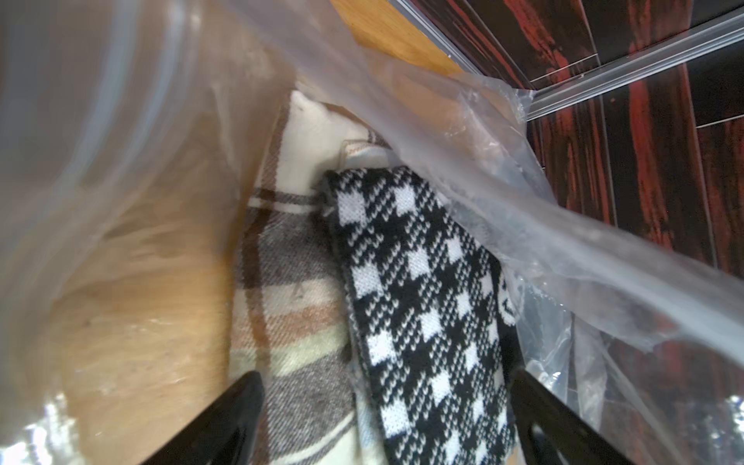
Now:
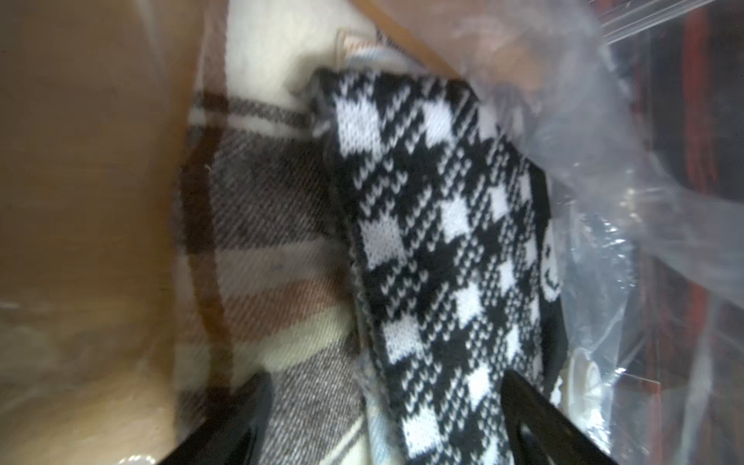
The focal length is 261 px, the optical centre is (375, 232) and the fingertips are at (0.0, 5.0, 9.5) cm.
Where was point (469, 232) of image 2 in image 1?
[430, 272]
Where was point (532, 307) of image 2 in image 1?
[490, 329]
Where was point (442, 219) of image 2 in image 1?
[409, 264]
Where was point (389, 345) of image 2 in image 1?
[371, 352]
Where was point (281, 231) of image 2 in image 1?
[301, 273]
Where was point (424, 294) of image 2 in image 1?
[396, 316]
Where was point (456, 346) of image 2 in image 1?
[421, 355]
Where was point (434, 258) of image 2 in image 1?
[403, 291]
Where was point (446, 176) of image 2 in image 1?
[411, 234]
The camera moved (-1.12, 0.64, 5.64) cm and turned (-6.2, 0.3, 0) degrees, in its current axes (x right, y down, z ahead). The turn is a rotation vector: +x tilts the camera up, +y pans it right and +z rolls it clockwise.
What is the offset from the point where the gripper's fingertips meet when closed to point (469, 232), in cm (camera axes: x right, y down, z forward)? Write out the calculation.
Match in image 1: (430, 272)
Lens distortion: small
Corrected for the turn = (430, 272) rotated by (6.2, -0.3, 0) degrees = (428, 243)
Parallax in x = 428 - 469 = -41 px
Pixels from centre = 428 - 375 = 53 px
Depth = (focal length * move right - pixels from centre * move ahead) / parallax = (261 * (-1.12) - 53 * 5.64) / (-41) = (-292.32 - 298.92) / (-41) = -591.24 / (-41) = 14.4 cm
Right of the camera = (x - centre x) * depth / focal length = (469 - 375) * 14.4 / 261 = 5.2 cm
Down from the camera = (y - centre y) * depth / focal length = (232 - 232) * 14.4 / 261 = 0.0 cm
From the fingertips = (right, down, depth) - fingertips = (5.2, 0.0, 14.4) - (0.0, 5.0, 9.5) = (5.2, -5.0, 4.9) cm
If I closed now, would that point be between the fingertips? no
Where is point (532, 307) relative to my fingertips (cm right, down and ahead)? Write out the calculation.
Match in image 1: (490, 329)
Lens distortion: small
Corrected for the turn = (490, 329) rotated by (6.2, -0.3, 0) degrees = (485, 298)
Parallax in x = 485 - 532 = -47 px
Pixels from centre = 485 - 375 = 110 px
Depth = (focal length * move right - pixels from centre * move ahead) / parallax = (261 * (-1.12) - 110 * 5.64) / (-47) = (-292.32 - 620.4) / (-47) = -912.72 / (-47) = 19.4 cm
Right of the camera: about 11.7 cm
Down from the camera: about 5.2 cm
From the fingertips = (right, down, depth) - fingertips = (11.7, 5.2, 19.4) - (0.0, 5.0, 9.5) = (11.7, 0.2, 9.9) cm
If I closed now, would that point be between the fingertips? no
